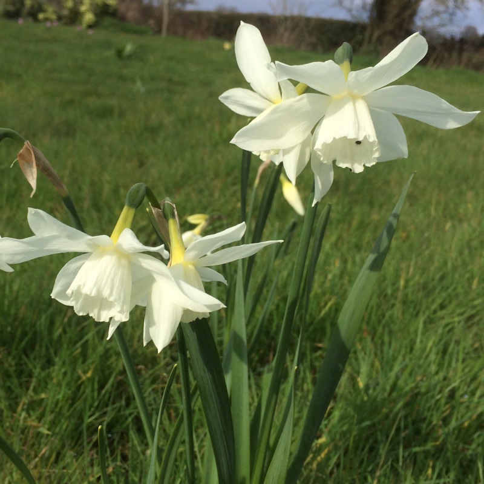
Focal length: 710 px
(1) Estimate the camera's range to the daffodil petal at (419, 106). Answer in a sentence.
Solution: The z-distance from the camera to the daffodil petal at (419, 106) is 8.9 inches.
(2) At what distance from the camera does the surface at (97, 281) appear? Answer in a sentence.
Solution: The surface at (97, 281) is at a depth of 8.5 inches.
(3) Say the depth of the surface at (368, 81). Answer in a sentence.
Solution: The surface at (368, 81) is at a depth of 8.8 inches.
